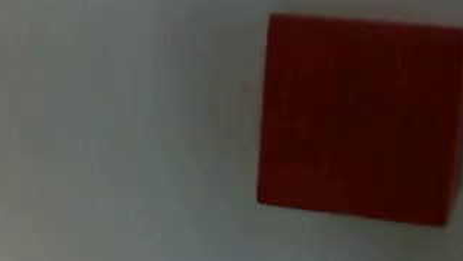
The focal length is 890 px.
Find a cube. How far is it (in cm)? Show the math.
Pixel: (367, 116)
Endpoints: (355, 216), (373, 20)
Apparent span = √((373 − 355)² + (216 − 20)²) = 197 px
Real span ≈ 4.9 cm
Distance from the camera = focal length × real span ÷ apparent span = 890 × 4.9 ÷ 197 = 22.1 cm
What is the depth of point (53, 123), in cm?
29.5
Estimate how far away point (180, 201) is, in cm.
28.6
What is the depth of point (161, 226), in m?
0.289
